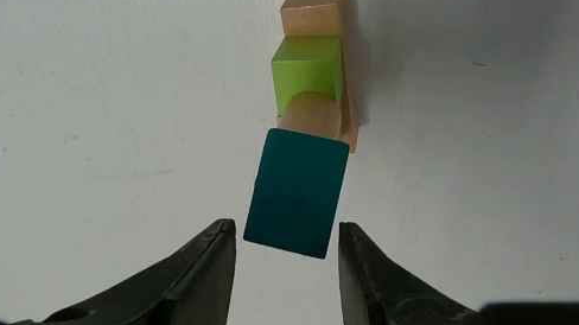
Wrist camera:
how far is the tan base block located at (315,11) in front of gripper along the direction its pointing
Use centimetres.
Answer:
Approximately 9.5 centimetres
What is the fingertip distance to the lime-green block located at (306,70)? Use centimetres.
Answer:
Approximately 6.9 centimetres
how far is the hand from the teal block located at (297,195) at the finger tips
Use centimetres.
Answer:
Approximately 1.5 centimetres
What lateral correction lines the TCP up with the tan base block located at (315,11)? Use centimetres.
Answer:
Right: 1.0 centimetres
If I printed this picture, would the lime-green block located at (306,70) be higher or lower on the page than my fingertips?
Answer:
Higher
